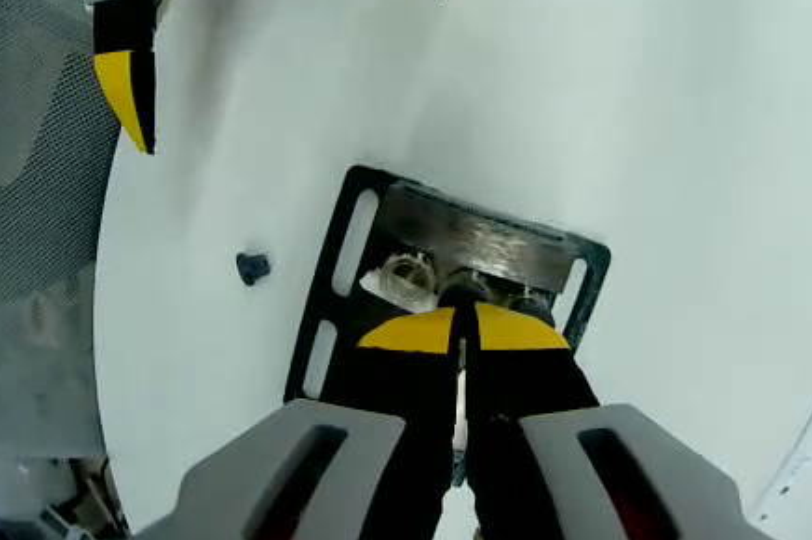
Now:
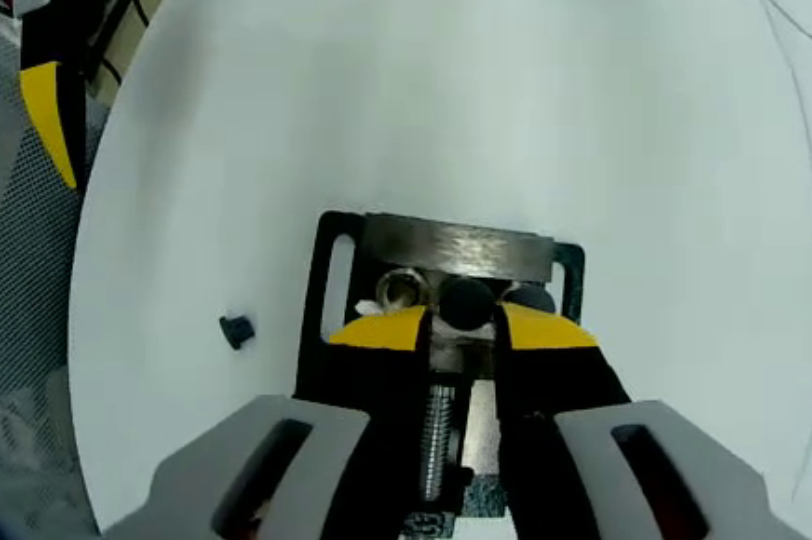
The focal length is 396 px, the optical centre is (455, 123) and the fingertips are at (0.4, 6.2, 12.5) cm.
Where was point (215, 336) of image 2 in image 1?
[231, 271]
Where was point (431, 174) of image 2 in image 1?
[465, 147]
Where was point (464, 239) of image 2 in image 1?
[483, 232]
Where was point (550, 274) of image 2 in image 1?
[565, 279]
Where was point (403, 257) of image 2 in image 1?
[416, 240]
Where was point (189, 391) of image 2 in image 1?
[200, 318]
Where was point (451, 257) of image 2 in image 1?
[465, 249]
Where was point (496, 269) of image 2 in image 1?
[509, 269]
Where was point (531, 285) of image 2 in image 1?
[539, 295]
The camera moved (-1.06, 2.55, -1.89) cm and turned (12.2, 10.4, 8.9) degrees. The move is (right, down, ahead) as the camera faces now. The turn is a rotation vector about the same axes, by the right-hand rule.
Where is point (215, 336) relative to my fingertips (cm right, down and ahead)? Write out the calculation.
Same point in image 1: (231, 271)
Lens distortion: too large to triangulate
Depth by eye ≈ 16.0 cm
Right of the camera ≈ -12.8 cm
Down from the camera ≈ 11.4 cm
From the fingertips = (right, down, depth) - fingertips = (-12.8, 11.4, 16.0) - (0.4, 6.2, 12.5) = (-13.2, 5.2, 3.5) cm
Would the fingertips close on that exact spot? no
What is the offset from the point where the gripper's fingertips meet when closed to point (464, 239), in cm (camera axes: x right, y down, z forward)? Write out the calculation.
Same point in image 1: (483, 232)
Lens distortion: small
With the camera's turn undone = (483, 232) rotated by (-12.2, -10.4, -8.9) degrees = (435, 329)
Shift in y = 329 - 239 = 90 px
Pixels from centre = 329 - 123 = 206 px
Depth = (focal length × move down - pixels from centre × move ahead) / shift = (396 × 2.55 - 206 × (-1.89)) / 90 = (1009.8 - (-389.34)) / 90 = 1399.14 / 90 = 15.5 cm
Right of the camera = (x - centre x) × depth / focal length = (464 - 455) × 15.5 / 396 = 0.4 cm
Down from the camera = (y - centre y) × depth / focal length = (239 - 123) × 15.5 / 396 = 4.5 cm
From the fingertips = (right, down, depth) - fingertips = (0.4, 4.5, 15.5) - (0.4, 6.2, 12.5) = (0.0, -1.7, 3.0) cm
Would the fingertips close on that exact spot? no
